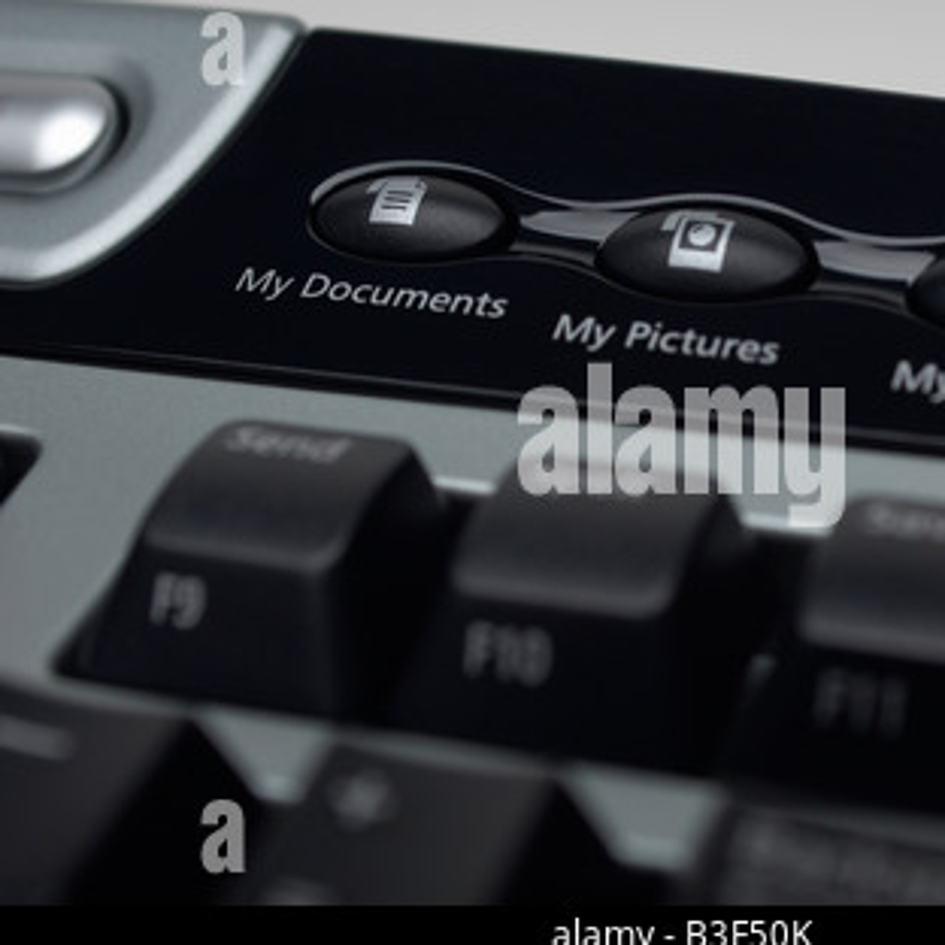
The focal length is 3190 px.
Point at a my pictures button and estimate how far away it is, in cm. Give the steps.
Pixel: (704, 255)
Endpoints: (601, 249), (810, 261)
Size in the image = √((810 − 601)² + (261 − 249)²) = 209 px
True size ≈ 1.3 cm
Depth = focal length × true size / size in the image = 3190 × 1.3 / 209 = 19.8 cm
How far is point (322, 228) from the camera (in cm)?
20.2
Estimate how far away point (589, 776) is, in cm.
16.4
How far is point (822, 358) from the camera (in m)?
0.187
